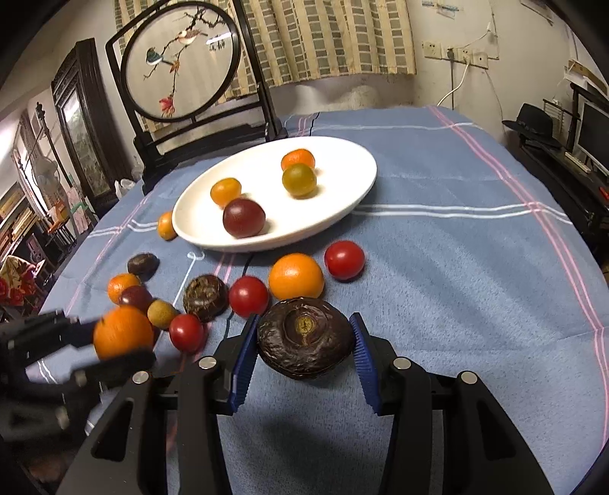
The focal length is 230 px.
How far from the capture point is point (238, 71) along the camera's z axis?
72.3 centimetres

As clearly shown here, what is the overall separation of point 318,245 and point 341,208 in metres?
0.042

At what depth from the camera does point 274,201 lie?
277 millimetres

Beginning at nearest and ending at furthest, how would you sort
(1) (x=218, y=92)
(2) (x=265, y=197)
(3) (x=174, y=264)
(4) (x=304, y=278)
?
(4) (x=304, y=278) < (3) (x=174, y=264) < (2) (x=265, y=197) < (1) (x=218, y=92)

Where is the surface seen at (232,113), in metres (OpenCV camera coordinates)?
(-0.150, -0.296, 0.395)

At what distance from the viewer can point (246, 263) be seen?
0.701ft

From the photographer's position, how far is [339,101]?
91.0cm

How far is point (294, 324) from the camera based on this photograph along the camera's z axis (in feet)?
0.350

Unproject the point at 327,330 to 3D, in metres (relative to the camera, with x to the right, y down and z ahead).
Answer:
(0.010, 0.033, 0.103)

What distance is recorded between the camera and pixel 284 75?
30.45 inches

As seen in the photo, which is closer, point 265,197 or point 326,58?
point 265,197

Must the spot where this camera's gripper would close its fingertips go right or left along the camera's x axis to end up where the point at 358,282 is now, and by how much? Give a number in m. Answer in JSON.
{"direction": "right", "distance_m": 0.040}

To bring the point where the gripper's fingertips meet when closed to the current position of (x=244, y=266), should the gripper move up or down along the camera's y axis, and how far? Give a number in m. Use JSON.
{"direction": "up", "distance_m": 0.030}

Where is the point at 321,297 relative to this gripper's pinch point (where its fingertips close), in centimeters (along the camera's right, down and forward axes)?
(1.0, -0.8, 4.7)

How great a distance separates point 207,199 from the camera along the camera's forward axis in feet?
1.014

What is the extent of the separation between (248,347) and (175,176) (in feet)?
1.720

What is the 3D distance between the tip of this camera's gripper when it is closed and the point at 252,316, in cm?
3.3

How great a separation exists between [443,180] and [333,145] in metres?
0.163

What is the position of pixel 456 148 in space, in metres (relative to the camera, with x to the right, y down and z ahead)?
(0.251, -0.184, 0.300)

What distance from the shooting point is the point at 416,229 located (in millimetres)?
204

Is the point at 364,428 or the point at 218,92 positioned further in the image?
the point at 218,92

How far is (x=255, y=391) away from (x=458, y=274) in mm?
172

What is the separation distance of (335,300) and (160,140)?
0.565 m

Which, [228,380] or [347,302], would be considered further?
[347,302]

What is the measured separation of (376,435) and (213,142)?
1.816ft

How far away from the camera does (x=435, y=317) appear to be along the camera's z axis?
14.1 centimetres

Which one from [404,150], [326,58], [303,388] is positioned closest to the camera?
[303,388]
